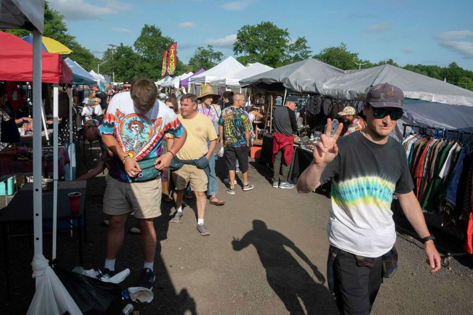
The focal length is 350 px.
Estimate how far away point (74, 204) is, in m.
3.455
